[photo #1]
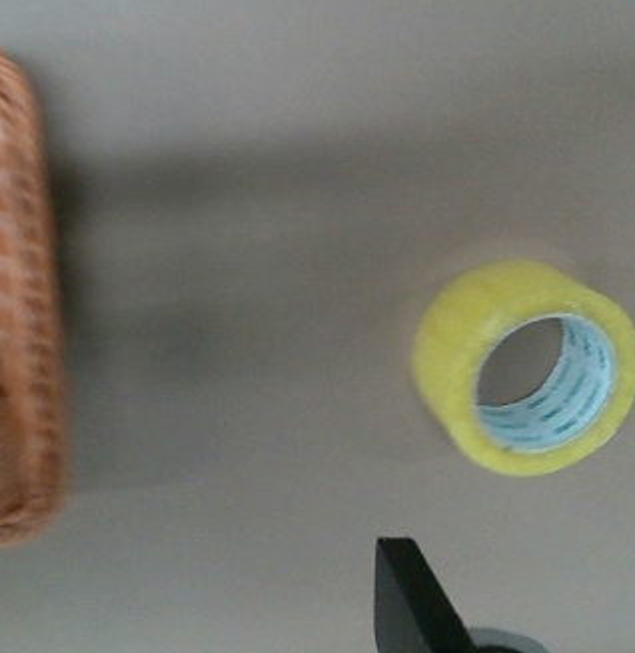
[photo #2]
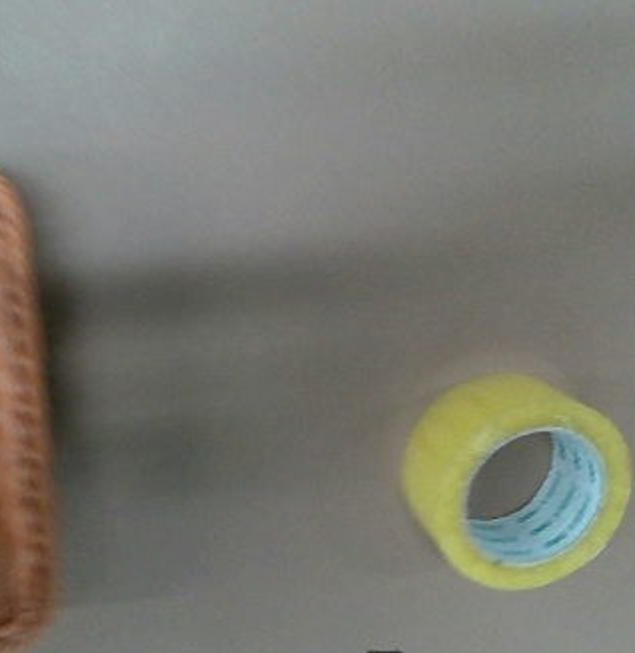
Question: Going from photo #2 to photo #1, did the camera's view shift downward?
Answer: yes

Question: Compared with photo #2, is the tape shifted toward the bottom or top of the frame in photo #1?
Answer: top

